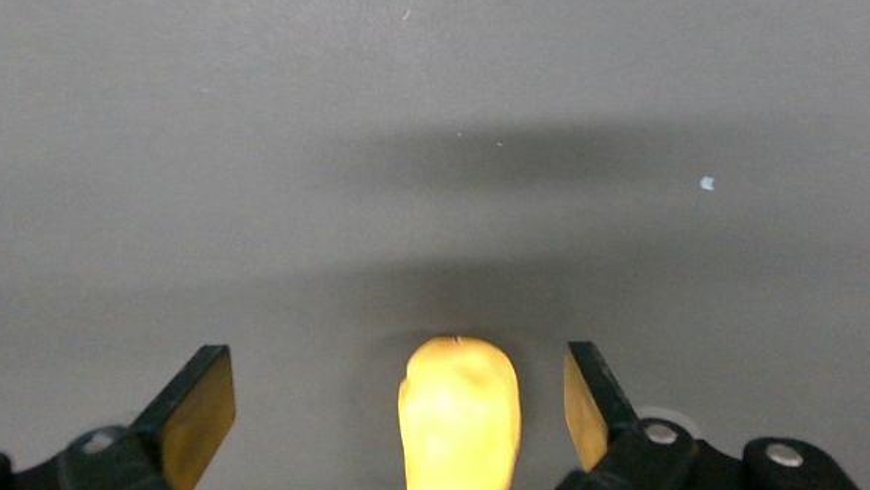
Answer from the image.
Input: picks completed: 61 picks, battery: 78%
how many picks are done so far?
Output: 61 picks
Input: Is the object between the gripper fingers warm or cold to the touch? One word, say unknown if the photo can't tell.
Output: Unknown
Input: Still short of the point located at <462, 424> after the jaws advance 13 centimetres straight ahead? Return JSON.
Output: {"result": false}
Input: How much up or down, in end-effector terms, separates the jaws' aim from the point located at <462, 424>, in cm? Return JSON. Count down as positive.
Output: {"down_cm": 5.7}
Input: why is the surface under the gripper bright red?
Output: It isn't red, it's grey.
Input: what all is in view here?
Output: A rounded yellow object, two black gripper fingers with tan inner pads, and a grey surface with a few small specks.
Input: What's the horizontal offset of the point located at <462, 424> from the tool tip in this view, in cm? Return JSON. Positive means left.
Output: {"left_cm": -2.1}
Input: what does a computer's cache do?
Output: It keeps frequently used data somewhere quick to reach so it doesn't have to be fetched from slower storage each time.
